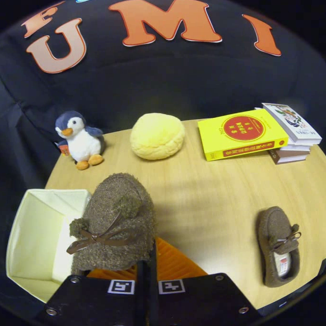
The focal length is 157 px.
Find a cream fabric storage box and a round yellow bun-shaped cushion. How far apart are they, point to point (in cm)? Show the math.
Cream fabric storage box: pixel (38, 235), depth ≈ 29.6 cm
Round yellow bun-shaped cushion: pixel (157, 136), depth ≈ 41.2 cm
Difference in the image plane ≈ 42.1 cm
Depth difference = 41.2 − 29.6 = 11.6 cm
Distance = √(difference in the image plane² + depth difference²) = √(42.1² + 11.6²) = 43.7 cm
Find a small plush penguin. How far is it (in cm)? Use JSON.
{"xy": [79, 140], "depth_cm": 47.9}
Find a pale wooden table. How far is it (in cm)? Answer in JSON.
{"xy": [219, 207], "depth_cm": 34.7}
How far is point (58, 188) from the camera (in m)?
0.509
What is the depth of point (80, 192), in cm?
26.1
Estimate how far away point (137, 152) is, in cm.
44.9
